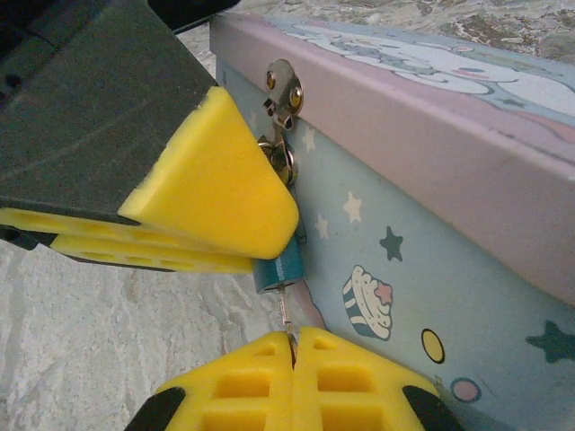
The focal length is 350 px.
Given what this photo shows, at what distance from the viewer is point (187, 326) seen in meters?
0.205

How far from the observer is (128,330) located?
21.8cm

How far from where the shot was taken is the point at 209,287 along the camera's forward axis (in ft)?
0.717

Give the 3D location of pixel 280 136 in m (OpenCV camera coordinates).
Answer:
(-0.003, -0.023, 0.103)

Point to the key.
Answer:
(285, 314)

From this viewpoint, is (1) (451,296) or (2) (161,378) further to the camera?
(2) (161,378)

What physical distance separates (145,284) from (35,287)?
113 mm

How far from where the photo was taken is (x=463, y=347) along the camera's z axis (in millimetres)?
60

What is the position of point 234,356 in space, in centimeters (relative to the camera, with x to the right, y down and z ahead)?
(-1.2, 3.1, 7.6)

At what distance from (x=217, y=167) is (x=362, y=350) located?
5.1 cm

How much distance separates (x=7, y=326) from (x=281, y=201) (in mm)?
281

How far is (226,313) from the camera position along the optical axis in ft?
0.663

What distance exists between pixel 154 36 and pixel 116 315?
0.211 m

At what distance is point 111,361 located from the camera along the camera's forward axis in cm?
20.7

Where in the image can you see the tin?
(467,243)

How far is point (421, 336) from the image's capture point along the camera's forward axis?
0.068m

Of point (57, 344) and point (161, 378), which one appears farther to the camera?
point (57, 344)

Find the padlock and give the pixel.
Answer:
[277,270]

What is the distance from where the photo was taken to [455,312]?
6.1 centimetres

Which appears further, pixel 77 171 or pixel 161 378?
pixel 161 378
